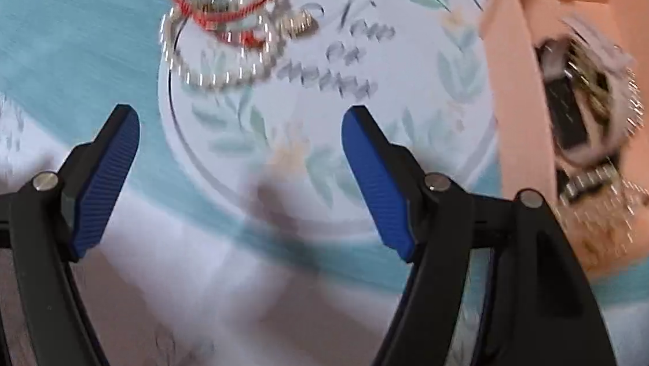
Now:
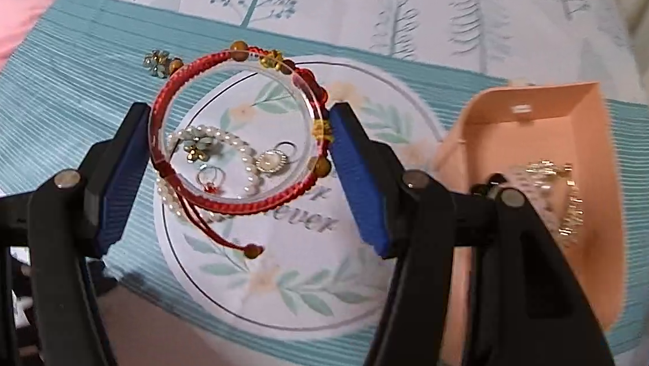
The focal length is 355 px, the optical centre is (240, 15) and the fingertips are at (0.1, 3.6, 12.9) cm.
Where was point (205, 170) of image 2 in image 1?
[220, 34]
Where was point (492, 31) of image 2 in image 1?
out of view
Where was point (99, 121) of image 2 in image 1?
[108, 4]
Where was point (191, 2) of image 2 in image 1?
out of view
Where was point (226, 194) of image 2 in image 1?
[244, 59]
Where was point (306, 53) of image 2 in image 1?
out of view
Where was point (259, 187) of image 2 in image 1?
[282, 50]
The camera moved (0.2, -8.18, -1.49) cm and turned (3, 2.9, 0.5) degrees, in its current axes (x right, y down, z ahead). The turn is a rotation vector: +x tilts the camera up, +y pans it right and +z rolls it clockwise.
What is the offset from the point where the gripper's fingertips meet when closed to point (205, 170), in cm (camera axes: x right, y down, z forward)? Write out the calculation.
Match in image 1: (220, 34)
Lens distortion: too large to triangulate
Depth by eye ~ 22.5 cm
Right of the camera ~ -2.4 cm
Down from the camera ~ 10.5 cm
From the fingertips = (right, down, depth) - fingertips = (-2.4, 10.5, 22.5) - (0.1, 3.6, 12.9) = (-2.5, 6.9, 9.6) cm
If I closed now, would that point be between the fingertips? no
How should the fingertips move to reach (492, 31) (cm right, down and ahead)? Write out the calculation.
Match in image 1: out of view, so can't triangulate
Depth by eye ~ 25.4 cm
Right of the camera ~ 22.1 cm
Down from the camera ~ 1.3 cm
From the fingertips = (right, down, depth) - fingertips = (22.1, 1.3, 25.4) - (0.1, 3.6, 12.9) = (22.0, -2.3, 12.5) cm
If I closed now, would that point be between the fingertips? no
